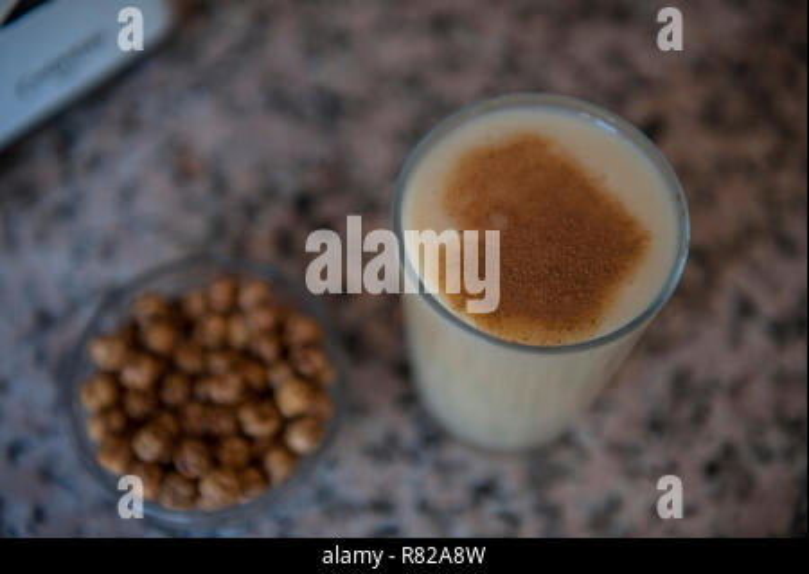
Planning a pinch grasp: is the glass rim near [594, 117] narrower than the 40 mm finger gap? no
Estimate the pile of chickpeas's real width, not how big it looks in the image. Roughly 78 mm.
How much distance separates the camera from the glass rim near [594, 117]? Around 328 mm.
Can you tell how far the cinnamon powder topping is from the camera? That's 309 mm.
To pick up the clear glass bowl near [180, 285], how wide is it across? I'd put it at 89 mm.
